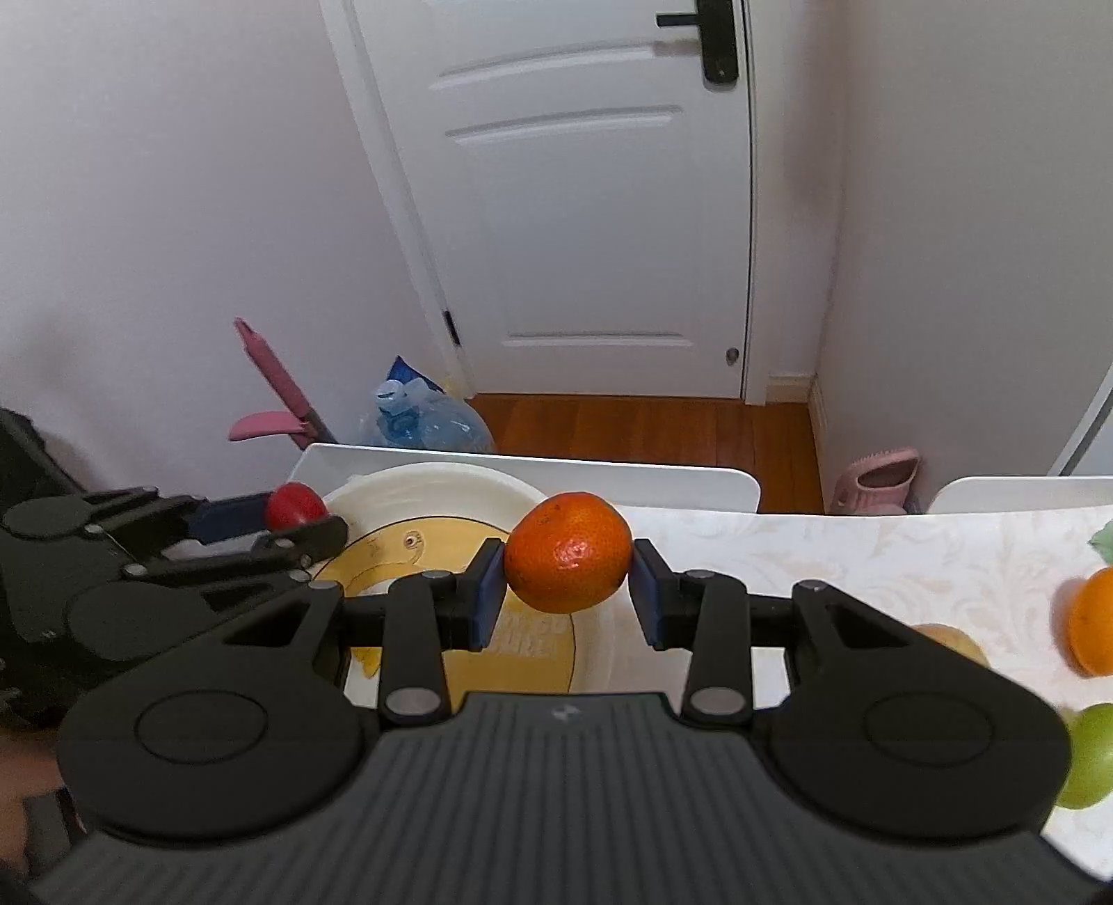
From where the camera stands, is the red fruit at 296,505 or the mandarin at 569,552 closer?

The mandarin, it seems.

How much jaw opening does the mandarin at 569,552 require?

Just about 1.3 in.

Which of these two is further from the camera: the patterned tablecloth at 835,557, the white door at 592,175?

The white door is further away.

